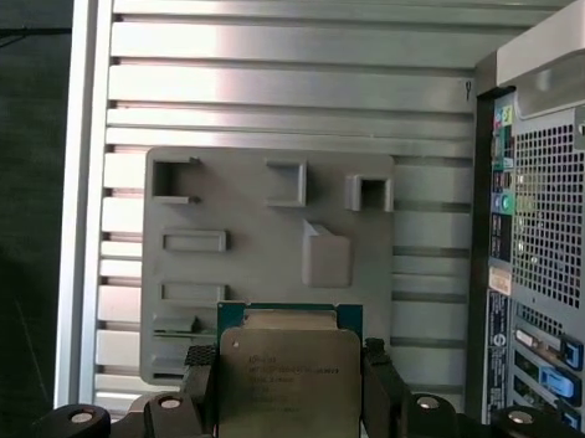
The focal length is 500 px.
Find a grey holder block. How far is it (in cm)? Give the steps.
Position in the image: (326, 250)
Endpoints: (327, 230), (327, 287)
Apparent size = 287 - 230 = 57 px
Real size ≈ 3.3 cm
Distance from the camera = focal length * real size / apparent size = 500 * 3.3 / 57 = 28.9 cm
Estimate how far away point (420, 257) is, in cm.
43.1
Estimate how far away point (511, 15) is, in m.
0.43
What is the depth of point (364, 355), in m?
0.15
